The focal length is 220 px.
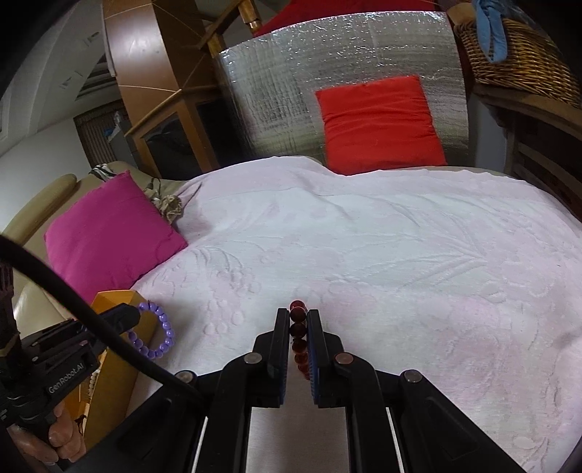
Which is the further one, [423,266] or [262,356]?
[423,266]

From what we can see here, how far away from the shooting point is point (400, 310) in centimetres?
21.0

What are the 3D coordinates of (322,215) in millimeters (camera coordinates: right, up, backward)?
(52, 76, -408)

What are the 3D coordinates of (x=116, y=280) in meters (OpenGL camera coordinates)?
(-0.425, -0.056, -0.408)

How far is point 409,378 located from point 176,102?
39.50 inches

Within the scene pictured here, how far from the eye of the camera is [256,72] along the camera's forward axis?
0.690 metres

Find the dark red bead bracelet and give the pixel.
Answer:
(298, 333)

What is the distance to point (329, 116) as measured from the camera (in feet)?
2.274

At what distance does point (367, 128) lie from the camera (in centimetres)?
60.9

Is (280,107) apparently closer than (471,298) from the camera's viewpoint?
No

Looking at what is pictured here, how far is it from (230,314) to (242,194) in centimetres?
35.1

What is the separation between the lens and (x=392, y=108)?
0.573 m

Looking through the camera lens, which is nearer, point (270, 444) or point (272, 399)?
point (272, 399)

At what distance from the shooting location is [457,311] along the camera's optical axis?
181mm

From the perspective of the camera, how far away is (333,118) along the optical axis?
68.1cm

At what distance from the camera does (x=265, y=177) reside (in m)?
0.554

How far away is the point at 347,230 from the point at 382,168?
0.379 meters

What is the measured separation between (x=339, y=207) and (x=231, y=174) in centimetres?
37.6
